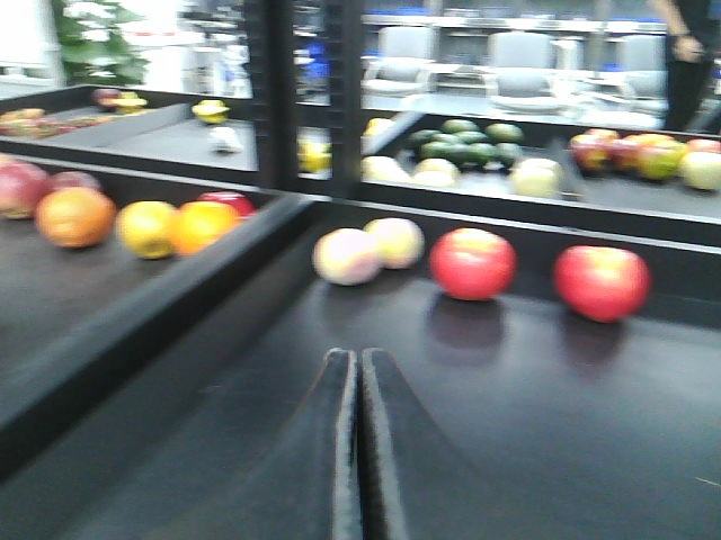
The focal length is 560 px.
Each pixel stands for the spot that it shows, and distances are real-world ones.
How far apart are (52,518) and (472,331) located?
1.489ft

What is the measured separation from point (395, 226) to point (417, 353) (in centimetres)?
23.2

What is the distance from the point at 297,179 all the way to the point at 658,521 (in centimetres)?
72.6

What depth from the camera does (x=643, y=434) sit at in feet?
1.675

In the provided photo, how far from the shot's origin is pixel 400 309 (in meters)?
0.707

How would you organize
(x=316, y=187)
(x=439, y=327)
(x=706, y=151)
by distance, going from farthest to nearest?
(x=706, y=151), (x=316, y=187), (x=439, y=327)

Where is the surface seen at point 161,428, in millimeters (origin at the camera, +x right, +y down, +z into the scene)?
(-170, 155, 494)

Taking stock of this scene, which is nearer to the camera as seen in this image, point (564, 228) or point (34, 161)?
point (564, 228)

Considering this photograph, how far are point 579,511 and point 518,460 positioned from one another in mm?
61

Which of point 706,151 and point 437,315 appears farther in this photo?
point 706,151

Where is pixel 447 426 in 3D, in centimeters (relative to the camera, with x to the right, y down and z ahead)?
(8.4, 16.1, 51.1)

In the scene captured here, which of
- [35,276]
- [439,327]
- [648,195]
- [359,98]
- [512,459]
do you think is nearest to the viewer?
[512,459]

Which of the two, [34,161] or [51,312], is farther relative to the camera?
[34,161]

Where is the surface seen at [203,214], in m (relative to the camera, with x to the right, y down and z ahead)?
(-0.213, -0.053, 0.780)

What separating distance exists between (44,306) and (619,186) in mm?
1116

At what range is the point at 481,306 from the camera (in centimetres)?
72.4

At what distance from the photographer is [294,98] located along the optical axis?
92.2cm

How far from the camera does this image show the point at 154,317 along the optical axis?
54.7 cm

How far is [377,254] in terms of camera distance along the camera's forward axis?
2.461 ft

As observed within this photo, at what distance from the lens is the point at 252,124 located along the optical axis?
90.9cm

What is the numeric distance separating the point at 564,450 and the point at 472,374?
12.5 centimetres

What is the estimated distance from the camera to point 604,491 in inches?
17.65

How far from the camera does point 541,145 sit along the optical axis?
5.035 ft
